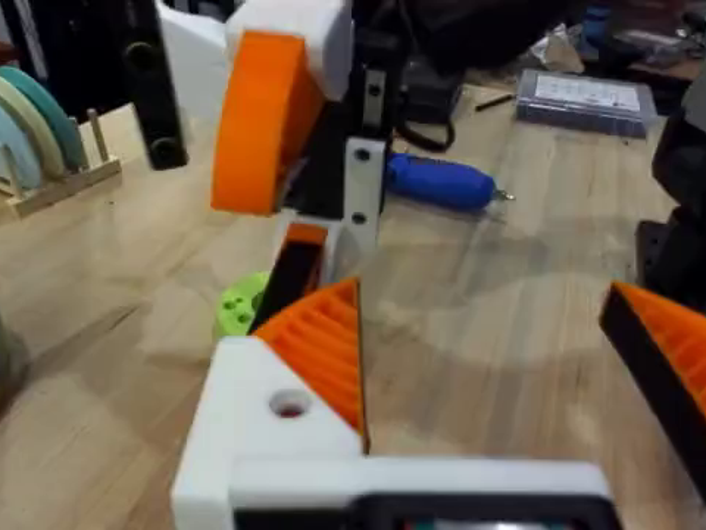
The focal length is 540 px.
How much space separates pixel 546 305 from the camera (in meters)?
0.450

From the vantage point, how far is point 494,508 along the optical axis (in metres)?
0.098

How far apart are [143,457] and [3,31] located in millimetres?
3048

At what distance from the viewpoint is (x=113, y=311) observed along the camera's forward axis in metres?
0.421

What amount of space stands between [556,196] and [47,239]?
53.0 cm

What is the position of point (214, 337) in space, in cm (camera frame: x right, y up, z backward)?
(-10.4, -5.5, -40.2)

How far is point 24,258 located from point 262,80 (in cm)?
39.6

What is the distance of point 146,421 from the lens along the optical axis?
1.111ft

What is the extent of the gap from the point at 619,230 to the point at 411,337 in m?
0.289

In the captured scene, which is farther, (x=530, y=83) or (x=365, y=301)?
(x=530, y=83)

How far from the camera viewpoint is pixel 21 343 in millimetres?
390

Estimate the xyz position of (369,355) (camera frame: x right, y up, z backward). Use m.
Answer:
(0.013, -0.066, -0.393)

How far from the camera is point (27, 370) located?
370 millimetres

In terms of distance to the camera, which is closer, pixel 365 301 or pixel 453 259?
pixel 365 301

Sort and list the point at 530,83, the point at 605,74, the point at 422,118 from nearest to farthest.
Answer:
the point at 422,118, the point at 530,83, the point at 605,74

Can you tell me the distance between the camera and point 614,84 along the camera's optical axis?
87.9 centimetres

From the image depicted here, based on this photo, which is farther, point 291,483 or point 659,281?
point 659,281

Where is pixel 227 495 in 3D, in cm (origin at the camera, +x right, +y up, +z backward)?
(-2.5, -4.6, -10.8)

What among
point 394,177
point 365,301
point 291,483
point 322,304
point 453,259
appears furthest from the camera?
point 394,177

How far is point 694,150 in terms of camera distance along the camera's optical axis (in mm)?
393

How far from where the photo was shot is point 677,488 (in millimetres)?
315

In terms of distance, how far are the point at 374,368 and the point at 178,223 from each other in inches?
10.47

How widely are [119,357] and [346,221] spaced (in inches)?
8.42
